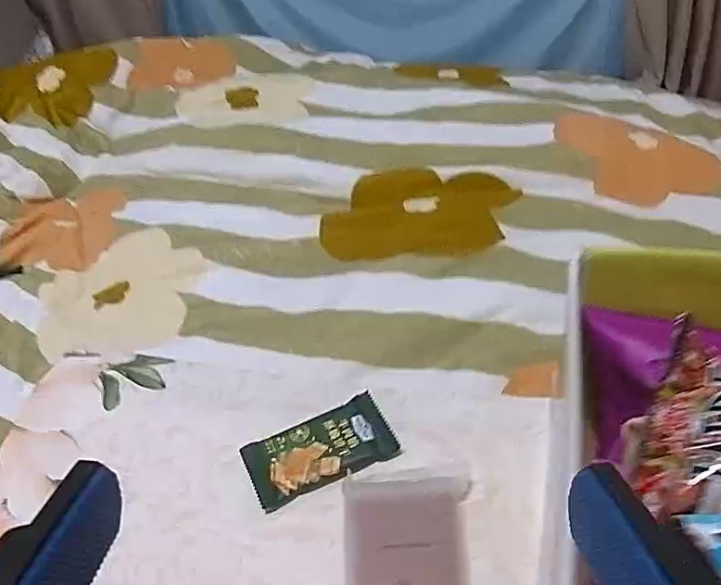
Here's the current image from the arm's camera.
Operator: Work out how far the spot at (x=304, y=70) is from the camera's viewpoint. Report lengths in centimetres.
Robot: 121.6 cm.
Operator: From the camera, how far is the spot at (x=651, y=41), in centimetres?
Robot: About 115.3 cm from the camera.
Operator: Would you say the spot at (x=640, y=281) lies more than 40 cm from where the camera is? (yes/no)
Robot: no
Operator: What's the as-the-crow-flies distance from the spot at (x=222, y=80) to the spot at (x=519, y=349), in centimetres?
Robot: 88.1 cm
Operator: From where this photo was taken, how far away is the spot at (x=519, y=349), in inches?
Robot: Its depth is about 26.7 in.
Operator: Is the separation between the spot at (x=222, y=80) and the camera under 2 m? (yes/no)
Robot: yes
